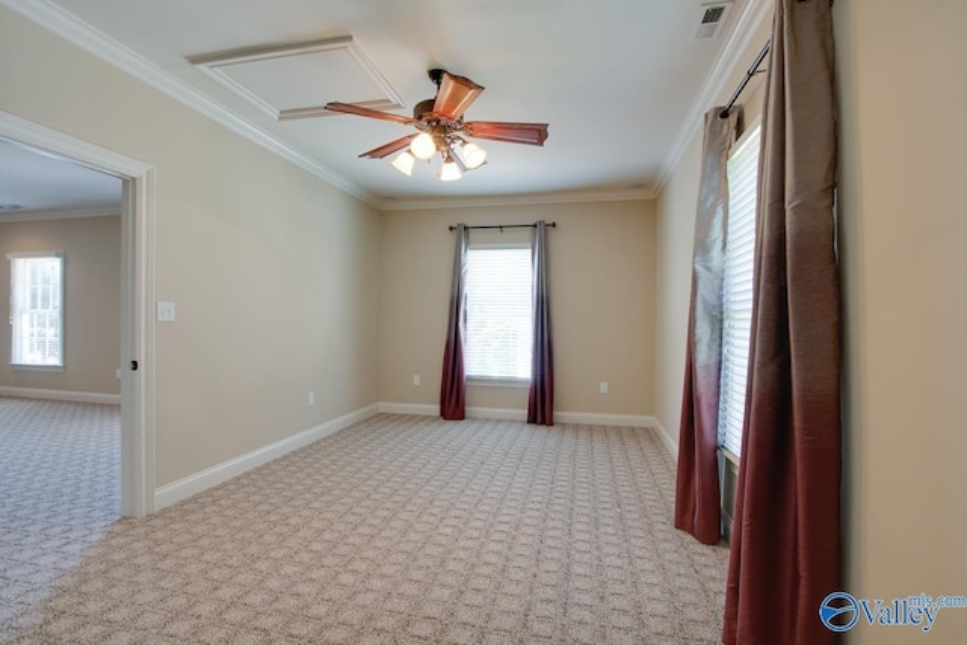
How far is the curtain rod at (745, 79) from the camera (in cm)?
203.9
